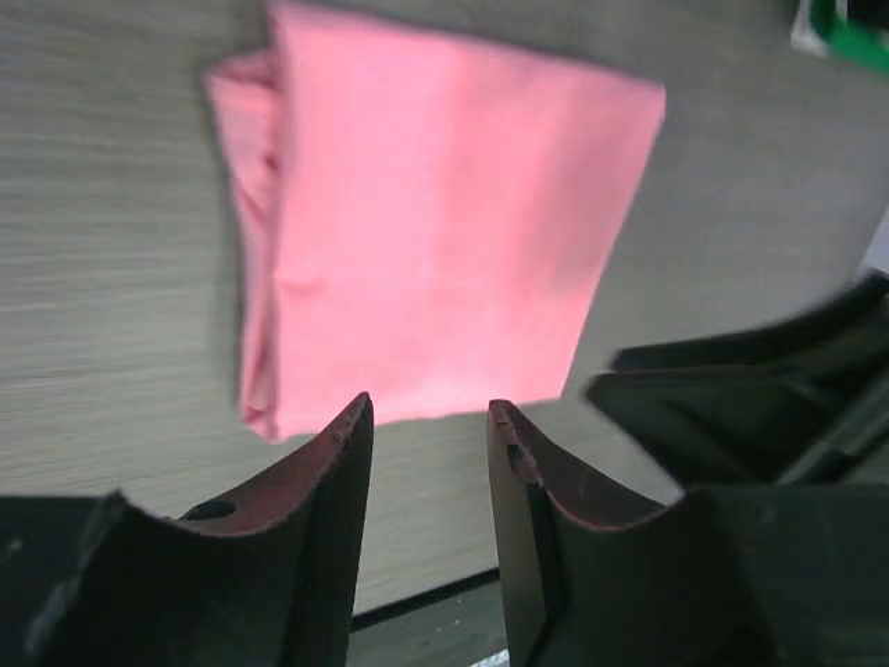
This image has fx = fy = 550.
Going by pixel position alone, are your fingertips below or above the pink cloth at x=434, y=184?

below

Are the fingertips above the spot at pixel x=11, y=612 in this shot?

yes

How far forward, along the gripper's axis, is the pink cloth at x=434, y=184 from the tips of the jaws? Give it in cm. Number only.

16.3

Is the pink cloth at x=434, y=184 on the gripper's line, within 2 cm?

no

